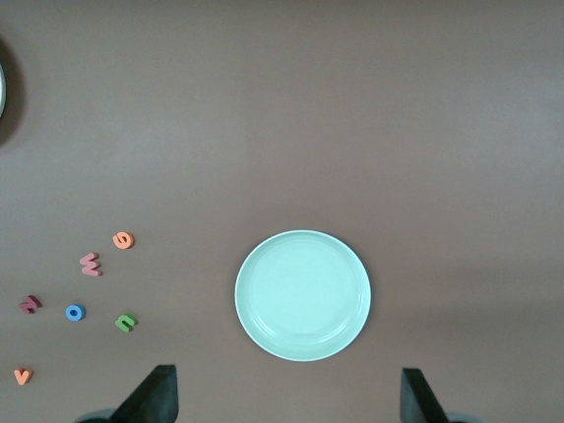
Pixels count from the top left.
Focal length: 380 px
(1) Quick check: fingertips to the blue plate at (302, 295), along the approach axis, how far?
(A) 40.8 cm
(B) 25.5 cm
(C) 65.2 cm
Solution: A
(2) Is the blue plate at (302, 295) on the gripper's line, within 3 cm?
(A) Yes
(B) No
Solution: B
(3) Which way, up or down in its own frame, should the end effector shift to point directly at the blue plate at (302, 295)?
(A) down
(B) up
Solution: A
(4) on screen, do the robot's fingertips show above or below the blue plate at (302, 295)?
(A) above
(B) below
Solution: B
